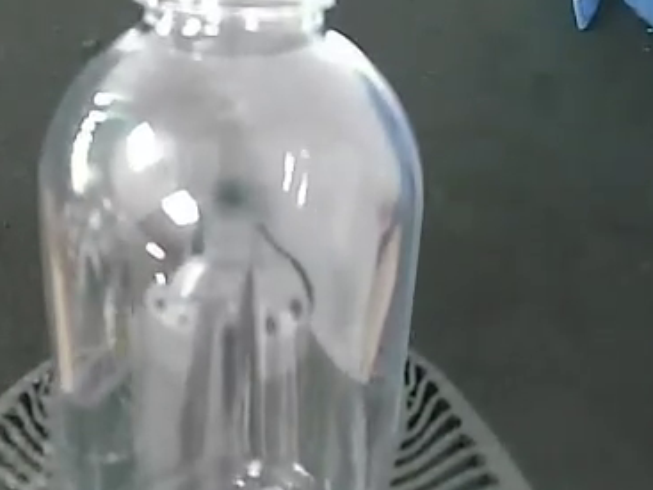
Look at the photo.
**Question:** From the camera, how far is the point at (522, 280)?
**Answer:** It's 25.8 cm away.

**Question:** Depth of the point at (24, 216) from the viewer?
**Answer:** It's about 27.8 cm away.

**Question:** I'd like the distance from the camera to the point at (532, 280).
**Answer:** 25.8 cm from the camera.

**Question:** How far away from the viewer does the point at (449, 163) sit?
**Answer:** About 27.4 cm from the camera.

**Question:** From the camera, how far is the point at (536, 102)?
**Answer:** Its depth is about 28.0 cm.

**Question:** What distance is the point at (456, 100) from the camera at?
**Answer:** It's 28.3 cm away.

**Question:** How far back from the lens is the point at (506, 97)?
**Answer:** The depth is 28.2 cm.

